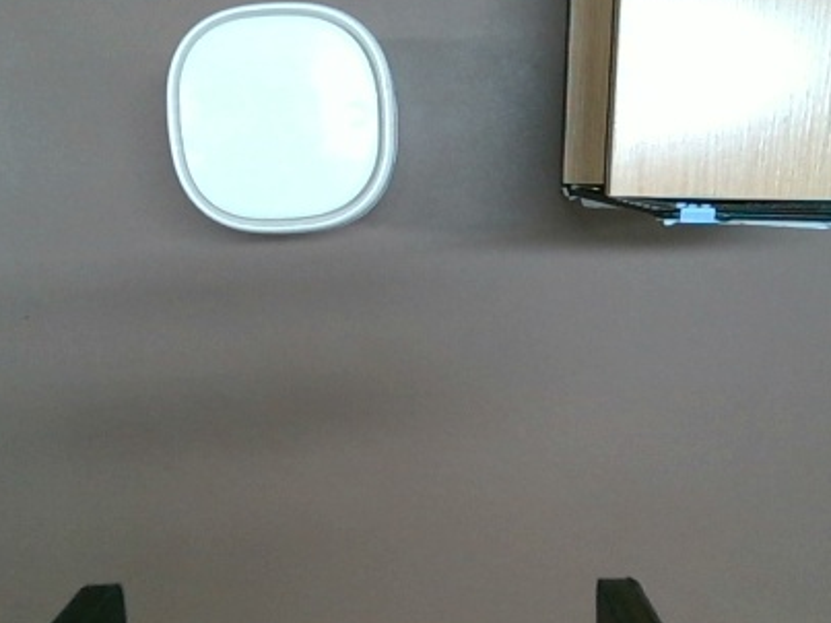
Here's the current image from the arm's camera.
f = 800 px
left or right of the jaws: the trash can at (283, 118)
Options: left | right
left

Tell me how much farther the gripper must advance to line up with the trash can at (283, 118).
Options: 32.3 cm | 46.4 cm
32.3 cm

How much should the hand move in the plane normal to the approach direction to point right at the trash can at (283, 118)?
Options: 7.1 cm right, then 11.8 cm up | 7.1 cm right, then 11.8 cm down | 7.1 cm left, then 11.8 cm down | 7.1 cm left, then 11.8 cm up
7.1 cm left, then 11.8 cm up

